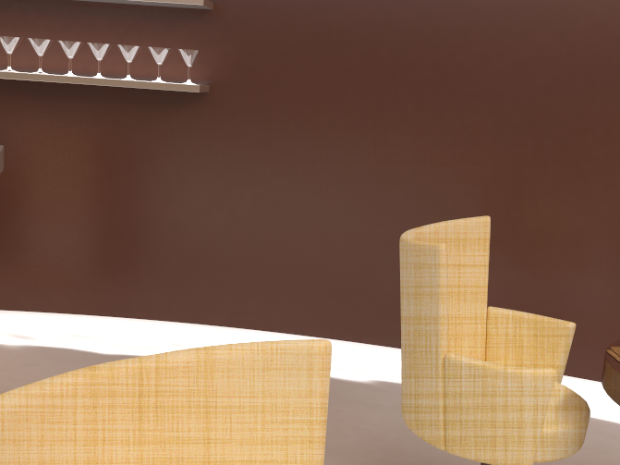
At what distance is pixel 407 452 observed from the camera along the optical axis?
3374 mm

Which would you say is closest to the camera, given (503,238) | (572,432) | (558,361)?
(572,432)

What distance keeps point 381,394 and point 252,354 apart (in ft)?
8.61

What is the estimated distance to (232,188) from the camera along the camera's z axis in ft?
14.4

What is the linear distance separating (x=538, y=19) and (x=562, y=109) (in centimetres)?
44

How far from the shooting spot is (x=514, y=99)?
402cm

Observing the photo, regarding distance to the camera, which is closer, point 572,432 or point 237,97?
point 572,432

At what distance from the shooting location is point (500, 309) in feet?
10.2

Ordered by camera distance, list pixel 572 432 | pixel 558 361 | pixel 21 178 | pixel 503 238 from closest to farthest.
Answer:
pixel 572 432 < pixel 558 361 < pixel 503 238 < pixel 21 178

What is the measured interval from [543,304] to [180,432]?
9.96 ft

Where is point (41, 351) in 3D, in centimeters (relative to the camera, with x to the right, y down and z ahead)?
(-139, 62, 422)

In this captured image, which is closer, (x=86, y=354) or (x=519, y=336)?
(x=519, y=336)

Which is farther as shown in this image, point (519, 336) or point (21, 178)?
point (21, 178)

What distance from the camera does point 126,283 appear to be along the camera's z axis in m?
4.53

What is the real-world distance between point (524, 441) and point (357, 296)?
77.0 inches

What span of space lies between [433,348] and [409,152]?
1.82 meters

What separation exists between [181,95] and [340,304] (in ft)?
4.59

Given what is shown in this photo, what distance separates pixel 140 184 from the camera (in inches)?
174

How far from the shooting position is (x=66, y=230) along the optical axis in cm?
447

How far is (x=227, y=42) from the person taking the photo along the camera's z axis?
14.0 ft

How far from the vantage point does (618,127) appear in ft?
12.8

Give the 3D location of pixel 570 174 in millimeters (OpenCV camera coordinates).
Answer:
(1265, -283, 3994)

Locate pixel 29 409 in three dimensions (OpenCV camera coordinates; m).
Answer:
(-0.42, 0.26, 1.21)
